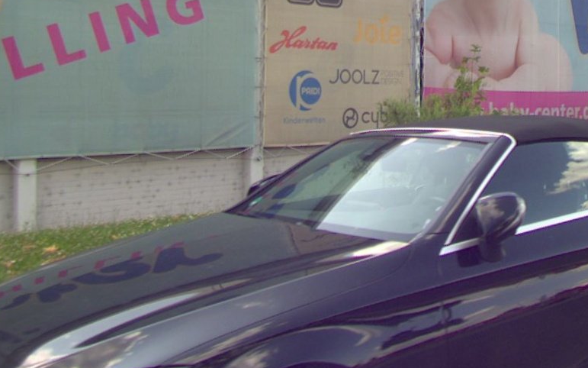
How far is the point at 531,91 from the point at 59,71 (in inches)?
425

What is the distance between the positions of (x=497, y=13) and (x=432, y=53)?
2283 mm

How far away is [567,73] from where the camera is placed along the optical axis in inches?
710

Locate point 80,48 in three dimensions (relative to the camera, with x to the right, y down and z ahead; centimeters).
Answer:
(-309, -192, 1138)

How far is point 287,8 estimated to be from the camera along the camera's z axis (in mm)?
13267

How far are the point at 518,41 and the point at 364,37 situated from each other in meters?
4.67

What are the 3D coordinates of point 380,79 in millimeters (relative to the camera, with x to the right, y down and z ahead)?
(1713, -1951, 14670)

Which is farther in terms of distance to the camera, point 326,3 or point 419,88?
point 419,88

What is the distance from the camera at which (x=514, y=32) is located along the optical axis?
16.8m

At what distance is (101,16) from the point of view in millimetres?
11472

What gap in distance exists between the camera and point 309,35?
13626mm

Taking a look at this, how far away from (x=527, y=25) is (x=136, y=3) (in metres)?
9.52

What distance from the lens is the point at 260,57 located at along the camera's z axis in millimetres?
13123

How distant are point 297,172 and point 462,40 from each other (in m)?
12.8

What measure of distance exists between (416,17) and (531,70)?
3873mm

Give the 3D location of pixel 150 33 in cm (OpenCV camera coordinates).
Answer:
(-221, -225, 1194)

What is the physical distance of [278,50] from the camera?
13271 millimetres

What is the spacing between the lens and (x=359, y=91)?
14379 mm

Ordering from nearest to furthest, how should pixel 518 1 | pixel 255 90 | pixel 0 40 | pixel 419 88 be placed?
1. pixel 0 40
2. pixel 255 90
3. pixel 419 88
4. pixel 518 1

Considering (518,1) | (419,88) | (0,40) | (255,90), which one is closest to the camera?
(0,40)

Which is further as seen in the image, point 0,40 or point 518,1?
point 518,1

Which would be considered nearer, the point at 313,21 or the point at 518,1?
the point at 313,21

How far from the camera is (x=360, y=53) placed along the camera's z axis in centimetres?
1432
